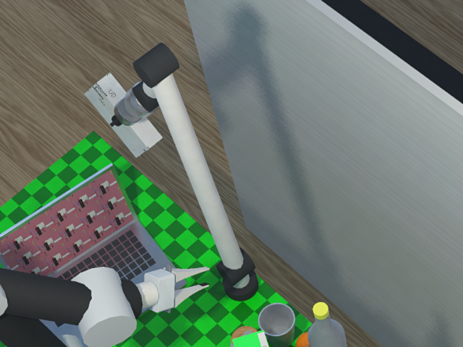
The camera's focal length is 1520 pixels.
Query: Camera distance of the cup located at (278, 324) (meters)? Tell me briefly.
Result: I'd say 3.32 m.
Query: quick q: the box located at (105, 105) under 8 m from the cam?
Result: yep
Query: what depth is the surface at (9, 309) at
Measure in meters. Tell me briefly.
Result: 2.86 m from the camera.
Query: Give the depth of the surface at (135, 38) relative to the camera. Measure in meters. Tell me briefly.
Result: Around 5.01 m.
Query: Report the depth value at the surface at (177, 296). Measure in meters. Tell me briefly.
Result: 3.07 m, roughly.
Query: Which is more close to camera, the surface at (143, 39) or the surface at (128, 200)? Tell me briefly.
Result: The surface at (128, 200), by the look of it.
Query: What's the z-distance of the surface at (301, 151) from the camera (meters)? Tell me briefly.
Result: 3.72 m.
